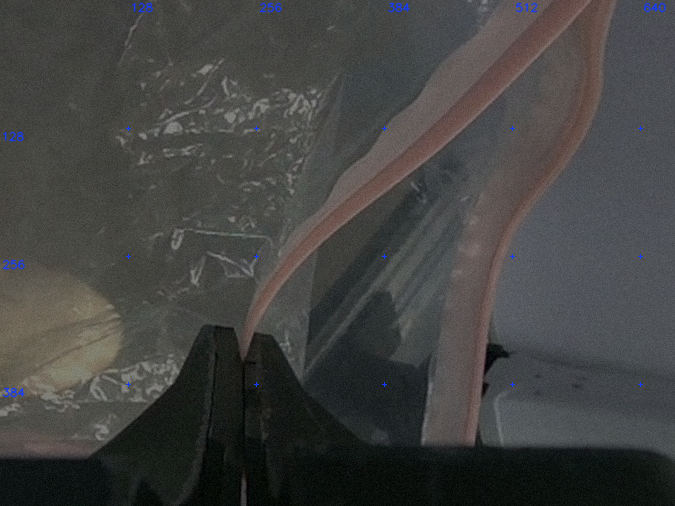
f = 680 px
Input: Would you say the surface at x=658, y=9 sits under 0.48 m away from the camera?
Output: No
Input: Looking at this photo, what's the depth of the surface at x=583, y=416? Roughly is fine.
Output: Somewhere near 0.49 m.
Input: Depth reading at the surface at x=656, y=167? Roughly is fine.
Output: About 0.69 m from the camera.
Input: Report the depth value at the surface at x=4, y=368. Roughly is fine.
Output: 0.34 m from the camera.
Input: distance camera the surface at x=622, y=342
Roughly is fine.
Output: It's roughly 0.85 m from the lens.
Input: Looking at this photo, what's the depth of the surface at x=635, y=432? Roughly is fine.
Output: Roughly 0.47 m.
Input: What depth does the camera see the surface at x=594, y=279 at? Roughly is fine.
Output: 0.82 m from the camera.
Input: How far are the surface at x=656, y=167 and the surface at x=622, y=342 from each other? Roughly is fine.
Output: ~0.25 m
